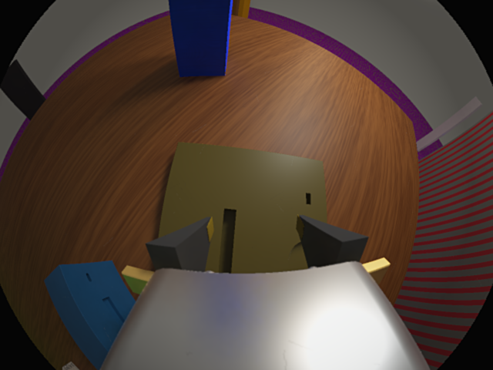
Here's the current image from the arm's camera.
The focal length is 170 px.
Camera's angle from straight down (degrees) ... 20
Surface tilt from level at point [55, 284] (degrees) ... 0
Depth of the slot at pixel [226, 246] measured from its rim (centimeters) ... 1.4
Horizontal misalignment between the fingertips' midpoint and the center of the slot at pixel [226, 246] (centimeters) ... 2.6
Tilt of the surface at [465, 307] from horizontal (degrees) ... 90
